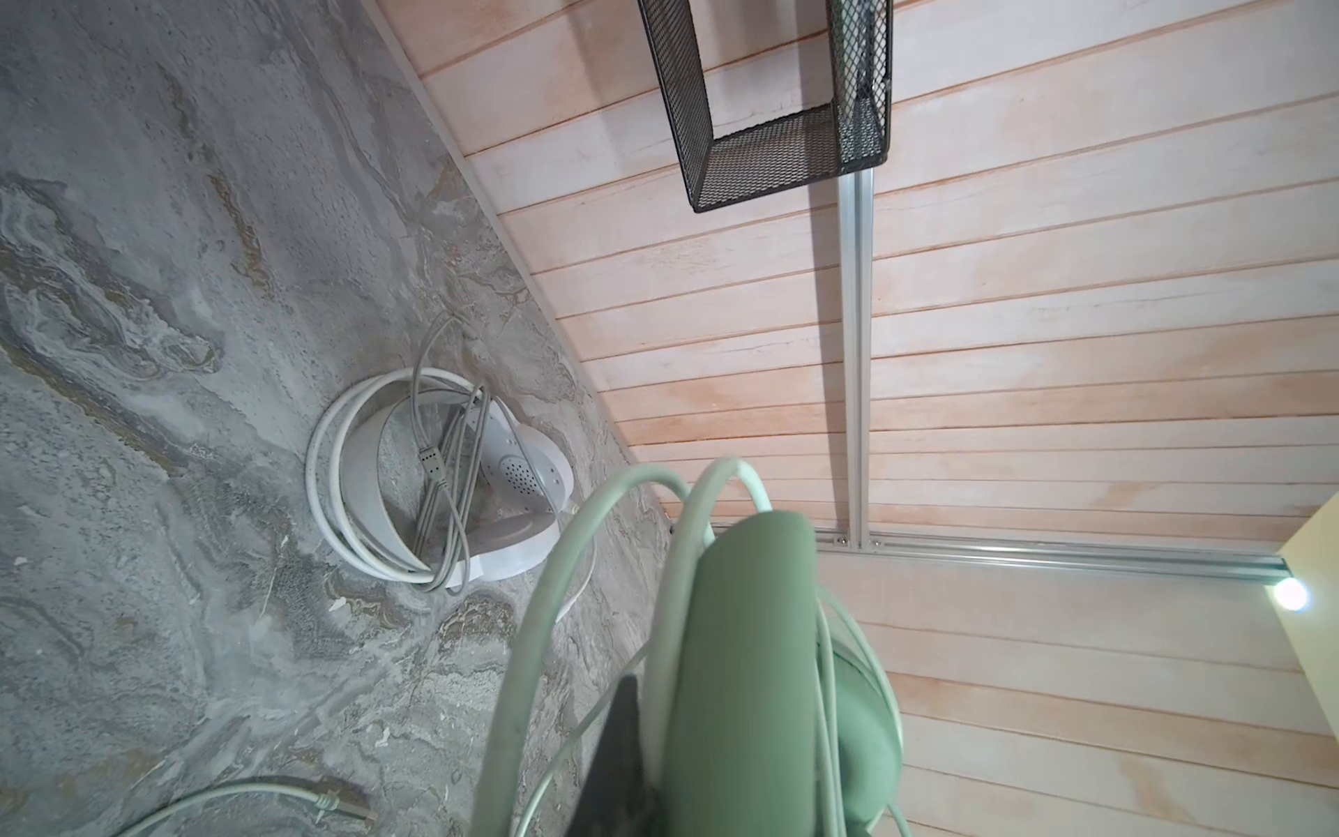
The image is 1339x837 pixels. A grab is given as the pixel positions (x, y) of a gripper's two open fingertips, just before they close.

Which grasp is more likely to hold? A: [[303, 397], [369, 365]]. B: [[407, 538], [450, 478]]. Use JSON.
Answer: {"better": "B", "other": "slips"}

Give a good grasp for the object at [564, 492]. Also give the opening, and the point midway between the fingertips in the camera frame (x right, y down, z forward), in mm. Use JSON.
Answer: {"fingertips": [[401, 519], [448, 474]], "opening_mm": 55, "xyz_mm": [-187, 49, 384]}

